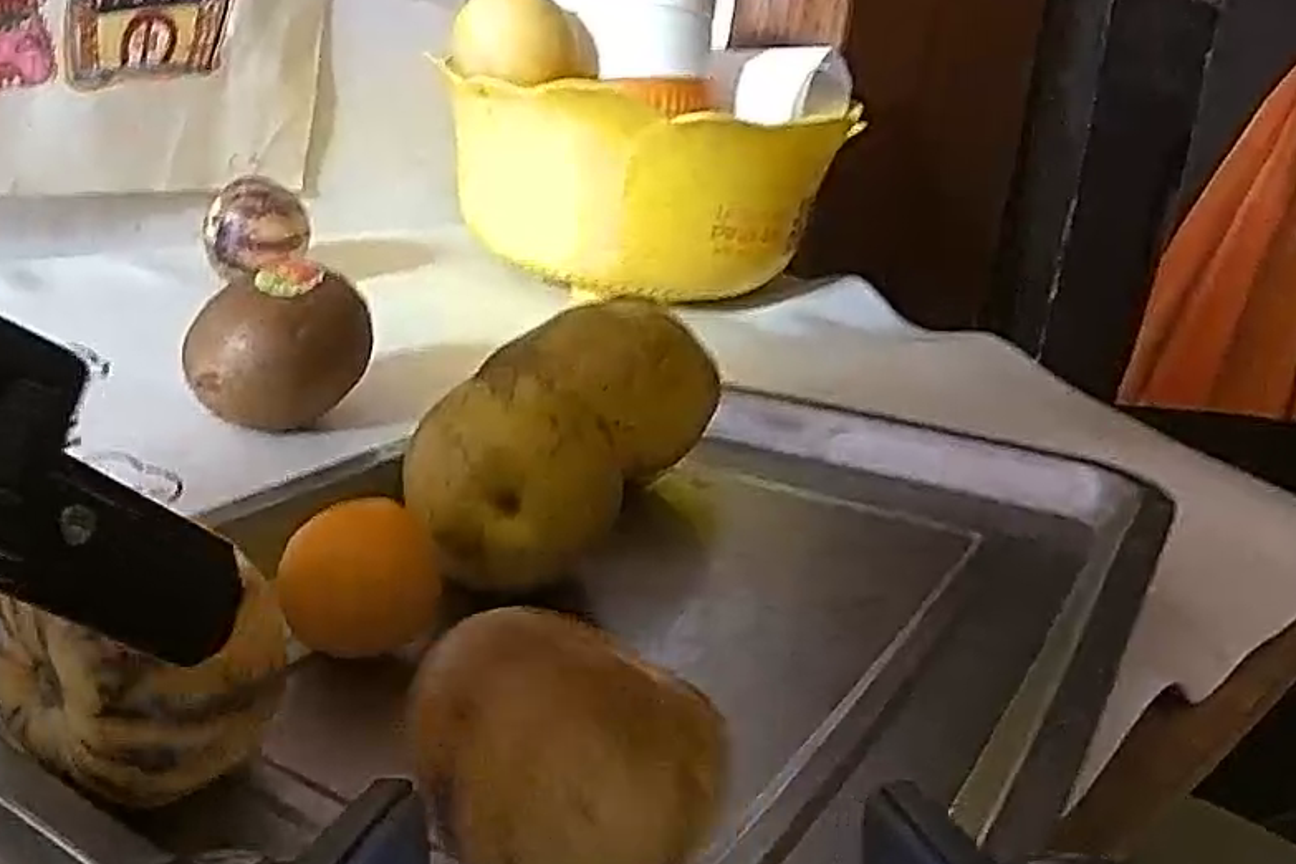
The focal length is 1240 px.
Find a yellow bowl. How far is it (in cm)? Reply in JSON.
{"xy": [608, 194], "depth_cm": 52.4}
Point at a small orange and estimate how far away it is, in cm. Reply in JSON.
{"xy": [360, 575], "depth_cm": 24.3}
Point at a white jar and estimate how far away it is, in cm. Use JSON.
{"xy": [644, 0], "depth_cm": 52.6}
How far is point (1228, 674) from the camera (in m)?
0.313
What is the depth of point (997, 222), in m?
0.795
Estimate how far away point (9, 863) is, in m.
0.179
